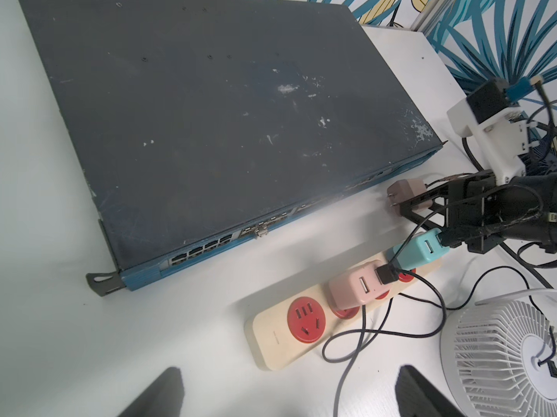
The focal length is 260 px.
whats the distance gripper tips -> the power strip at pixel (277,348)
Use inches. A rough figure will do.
roughly 5 in

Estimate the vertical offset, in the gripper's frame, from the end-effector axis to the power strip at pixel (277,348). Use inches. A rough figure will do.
down 4 in

